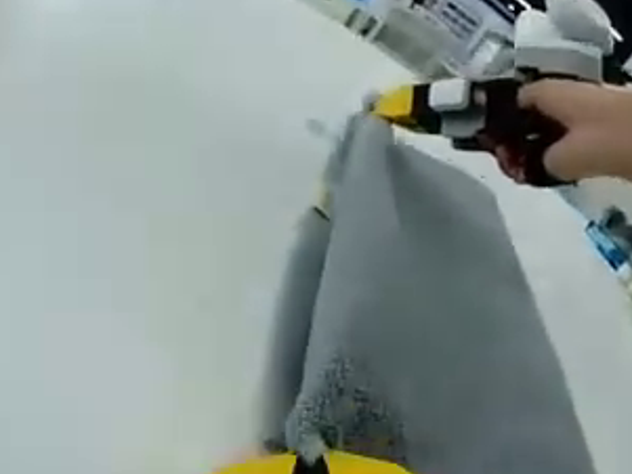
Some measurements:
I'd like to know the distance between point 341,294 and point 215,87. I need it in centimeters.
Straight line: 20.6 centimeters.
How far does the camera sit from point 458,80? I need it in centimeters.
28.9 centimeters, roughly.
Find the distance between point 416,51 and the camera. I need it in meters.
About 2.642 meters from the camera.
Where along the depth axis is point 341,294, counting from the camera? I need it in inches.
Its depth is about 6.8 inches.
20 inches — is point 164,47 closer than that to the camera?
yes
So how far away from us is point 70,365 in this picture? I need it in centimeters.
The camera is 11.2 centimeters from point 70,365.
